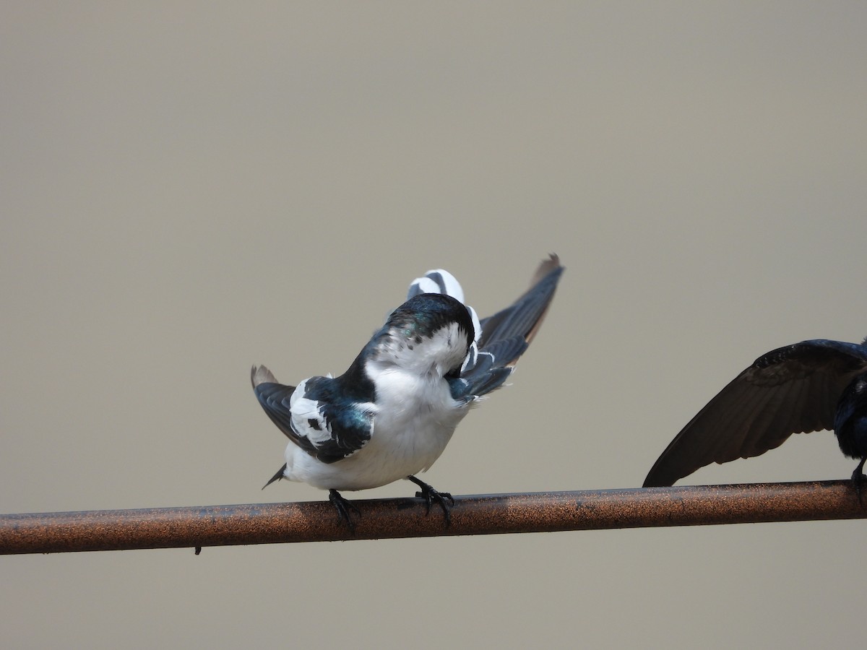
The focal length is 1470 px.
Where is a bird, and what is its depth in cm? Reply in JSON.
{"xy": [402, 390], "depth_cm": 53.7}
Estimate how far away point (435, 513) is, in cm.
53.3
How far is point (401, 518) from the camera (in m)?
0.537
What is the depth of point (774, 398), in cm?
65.0
